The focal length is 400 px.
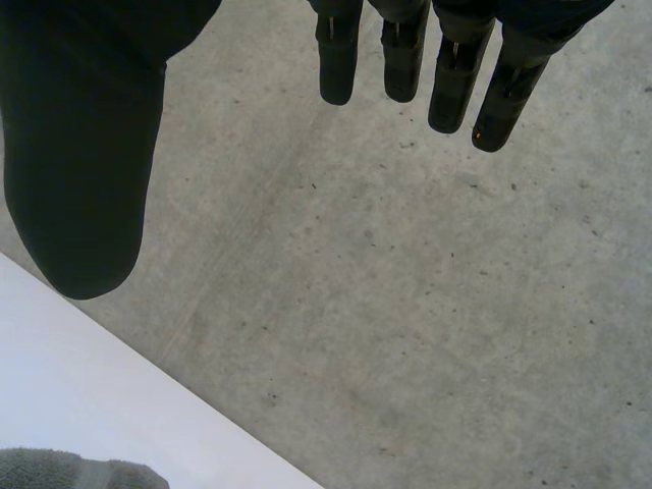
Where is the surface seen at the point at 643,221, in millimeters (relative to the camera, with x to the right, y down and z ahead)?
(509, -31, 630)

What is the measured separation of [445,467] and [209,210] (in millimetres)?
595

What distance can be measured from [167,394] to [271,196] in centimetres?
37.8

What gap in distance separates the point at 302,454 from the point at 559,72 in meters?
0.78

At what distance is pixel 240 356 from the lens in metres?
0.71

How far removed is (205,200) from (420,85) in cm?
43.5

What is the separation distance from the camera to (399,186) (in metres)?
0.69

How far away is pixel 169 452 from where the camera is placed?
1.796 feet

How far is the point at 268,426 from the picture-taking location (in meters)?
0.69

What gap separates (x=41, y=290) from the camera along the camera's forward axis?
2.414 ft

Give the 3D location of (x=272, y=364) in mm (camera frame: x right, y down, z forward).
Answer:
(-87, 214, 699)

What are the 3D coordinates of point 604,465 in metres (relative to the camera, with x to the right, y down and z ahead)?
(0.436, 0.346, 0.615)

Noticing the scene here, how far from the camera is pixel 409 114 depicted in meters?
0.70

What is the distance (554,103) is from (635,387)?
47.0cm

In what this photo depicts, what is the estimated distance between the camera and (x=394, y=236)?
0.69 meters

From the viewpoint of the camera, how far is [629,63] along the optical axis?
2.135 feet

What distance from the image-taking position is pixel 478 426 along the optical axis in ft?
2.12

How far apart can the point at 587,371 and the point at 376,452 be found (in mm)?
362
